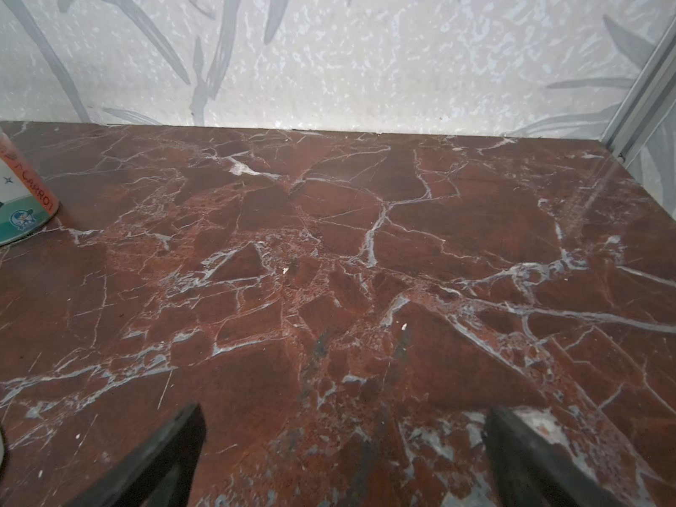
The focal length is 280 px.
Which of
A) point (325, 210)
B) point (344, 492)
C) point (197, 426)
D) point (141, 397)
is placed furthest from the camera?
point (325, 210)

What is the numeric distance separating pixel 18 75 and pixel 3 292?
430mm

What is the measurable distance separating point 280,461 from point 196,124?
47.7cm

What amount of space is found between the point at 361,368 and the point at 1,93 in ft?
2.340

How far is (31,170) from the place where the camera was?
0.906 ft

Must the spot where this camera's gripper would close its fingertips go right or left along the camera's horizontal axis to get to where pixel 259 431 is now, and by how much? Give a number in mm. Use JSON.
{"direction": "left", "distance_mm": 43}

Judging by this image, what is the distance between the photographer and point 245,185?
319 mm

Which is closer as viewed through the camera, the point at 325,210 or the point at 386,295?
the point at 386,295

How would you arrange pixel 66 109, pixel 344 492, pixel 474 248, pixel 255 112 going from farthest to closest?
pixel 66 109
pixel 255 112
pixel 474 248
pixel 344 492

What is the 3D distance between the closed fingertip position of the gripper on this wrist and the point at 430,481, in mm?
86

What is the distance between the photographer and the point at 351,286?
22.2cm

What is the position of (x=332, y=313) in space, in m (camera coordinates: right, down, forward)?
(-0.004, 0.041, 0.207)

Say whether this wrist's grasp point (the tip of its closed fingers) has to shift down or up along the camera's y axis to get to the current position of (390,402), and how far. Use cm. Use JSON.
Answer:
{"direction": "down", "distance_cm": 3.0}

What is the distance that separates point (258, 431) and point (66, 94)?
595 mm

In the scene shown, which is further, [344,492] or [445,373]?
[445,373]

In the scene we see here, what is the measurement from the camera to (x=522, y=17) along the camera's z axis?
12.96 inches

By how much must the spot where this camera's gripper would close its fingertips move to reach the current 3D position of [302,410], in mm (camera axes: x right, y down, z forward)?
(-20, 34, 71)

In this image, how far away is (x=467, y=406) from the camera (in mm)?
163

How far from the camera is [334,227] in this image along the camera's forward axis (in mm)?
267

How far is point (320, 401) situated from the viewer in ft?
0.550

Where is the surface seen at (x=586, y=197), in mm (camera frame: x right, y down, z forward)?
(249, -52, 284)

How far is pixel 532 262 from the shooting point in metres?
0.231

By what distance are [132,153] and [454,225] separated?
0.404m

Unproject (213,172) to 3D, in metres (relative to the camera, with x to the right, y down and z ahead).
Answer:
(-0.145, -0.089, 0.337)

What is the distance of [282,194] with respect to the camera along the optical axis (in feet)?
0.997

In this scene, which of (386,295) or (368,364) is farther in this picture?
(386,295)

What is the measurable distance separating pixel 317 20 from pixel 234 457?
0.427 m
